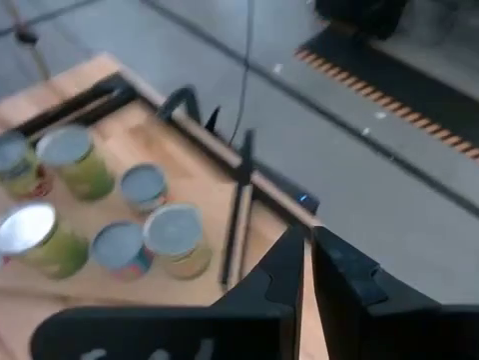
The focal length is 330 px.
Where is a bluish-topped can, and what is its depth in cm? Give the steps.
Location: (121, 254)
Endpoints: (110, 224), (130, 279)
Apparent size = √((130 - 110)² + (279 - 224)²) = 59 px
True size ≈ 7.6 cm
Depth = focal length · true size / apparent size = 330 · 7.6 / 59 = 42.5 cm
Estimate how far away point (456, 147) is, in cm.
183.7
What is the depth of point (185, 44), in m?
2.270
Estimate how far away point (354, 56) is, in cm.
225.3
